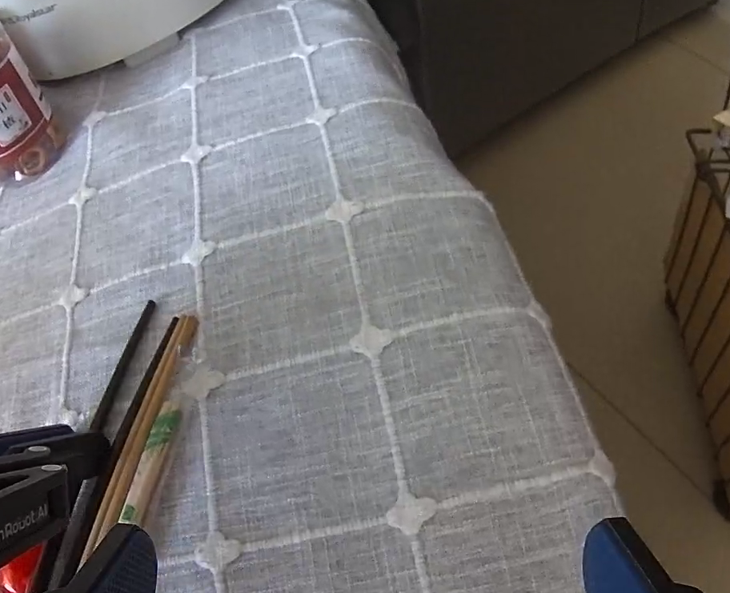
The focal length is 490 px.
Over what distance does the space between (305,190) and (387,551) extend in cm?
17.5

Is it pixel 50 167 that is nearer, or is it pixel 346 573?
pixel 346 573

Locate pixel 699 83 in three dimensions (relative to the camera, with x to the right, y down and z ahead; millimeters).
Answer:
(515, -346, 774)

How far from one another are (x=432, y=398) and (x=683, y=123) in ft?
2.355

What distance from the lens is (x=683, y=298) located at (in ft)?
1.644

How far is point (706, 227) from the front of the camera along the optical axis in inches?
16.84

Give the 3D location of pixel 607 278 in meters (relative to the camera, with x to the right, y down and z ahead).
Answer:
(0.257, -0.023, 0.591)

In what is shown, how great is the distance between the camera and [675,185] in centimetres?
65.6

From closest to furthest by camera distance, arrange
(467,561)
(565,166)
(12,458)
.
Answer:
(12,458) → (467,561) → (565,166)

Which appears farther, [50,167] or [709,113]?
[709,113]

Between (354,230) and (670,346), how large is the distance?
42.4cm

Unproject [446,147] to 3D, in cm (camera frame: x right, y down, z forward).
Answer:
(8.9, -16.7, 64.0)

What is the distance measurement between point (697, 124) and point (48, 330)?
821 millimetres

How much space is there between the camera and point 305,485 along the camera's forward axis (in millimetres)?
206

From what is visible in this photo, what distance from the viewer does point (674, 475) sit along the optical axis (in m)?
0.471

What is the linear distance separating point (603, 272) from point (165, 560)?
53.3 cm

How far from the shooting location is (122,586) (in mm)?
85

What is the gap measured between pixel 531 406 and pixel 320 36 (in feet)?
0.902

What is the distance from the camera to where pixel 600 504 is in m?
0.183

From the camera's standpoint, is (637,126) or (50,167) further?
(637,126)

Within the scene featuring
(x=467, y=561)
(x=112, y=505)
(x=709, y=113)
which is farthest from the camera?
(x=709, y=113)

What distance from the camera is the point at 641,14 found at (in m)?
0.739

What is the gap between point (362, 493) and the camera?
7.89 inches
